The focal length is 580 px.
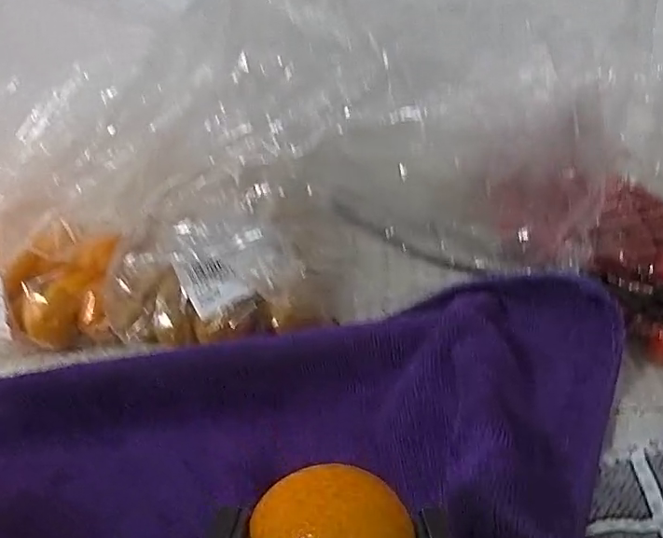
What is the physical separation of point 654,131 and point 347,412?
218 mm

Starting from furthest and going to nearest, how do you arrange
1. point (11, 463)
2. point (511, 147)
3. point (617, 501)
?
point (11, 463) → point (511, 147) → point (617, 501)

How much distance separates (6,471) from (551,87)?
0.855 feet

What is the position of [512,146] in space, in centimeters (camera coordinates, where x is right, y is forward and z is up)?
(6.3, 19.3, 4.5)

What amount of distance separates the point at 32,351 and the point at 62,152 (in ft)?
0.371

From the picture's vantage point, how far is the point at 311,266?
248 mm

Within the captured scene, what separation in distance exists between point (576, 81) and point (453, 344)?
9.7cm

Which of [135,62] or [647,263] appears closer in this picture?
[647,263]

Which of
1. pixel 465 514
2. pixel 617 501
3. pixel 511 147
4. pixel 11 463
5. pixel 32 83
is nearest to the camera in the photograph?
pixel 465 514

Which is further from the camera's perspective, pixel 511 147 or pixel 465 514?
pixel 511 147

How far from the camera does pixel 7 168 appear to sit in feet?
0.976

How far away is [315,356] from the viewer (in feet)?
0.666

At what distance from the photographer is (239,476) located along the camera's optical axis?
191 mm

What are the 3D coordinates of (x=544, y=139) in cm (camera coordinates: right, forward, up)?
(7.3, 18.8, 4.7)

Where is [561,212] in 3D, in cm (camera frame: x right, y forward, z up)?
(9.2, 22.0, 2.6)

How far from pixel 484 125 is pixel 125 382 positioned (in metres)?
0.164

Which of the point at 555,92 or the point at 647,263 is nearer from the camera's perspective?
the point at 555,92

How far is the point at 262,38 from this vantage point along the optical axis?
0.222 m

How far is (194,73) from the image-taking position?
0.890 ft

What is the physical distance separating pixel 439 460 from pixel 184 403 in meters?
0.101

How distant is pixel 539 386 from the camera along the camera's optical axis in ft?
0.620

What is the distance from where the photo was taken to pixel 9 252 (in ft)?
1.010

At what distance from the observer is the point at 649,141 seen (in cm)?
26.4
